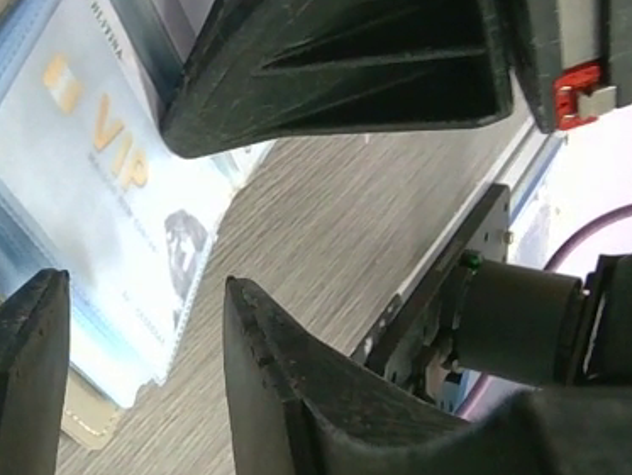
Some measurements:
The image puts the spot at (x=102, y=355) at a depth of 17 centimeters.
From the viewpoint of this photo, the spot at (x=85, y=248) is 15 centimeters away.
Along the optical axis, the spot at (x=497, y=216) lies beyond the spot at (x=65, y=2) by 35 centimeters.
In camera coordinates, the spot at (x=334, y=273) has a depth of 31 centimeters.
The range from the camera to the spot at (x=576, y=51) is 14 centimeters.
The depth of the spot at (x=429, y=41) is 15 centimeters.
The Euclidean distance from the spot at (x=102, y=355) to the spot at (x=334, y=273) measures 16 centimeters.
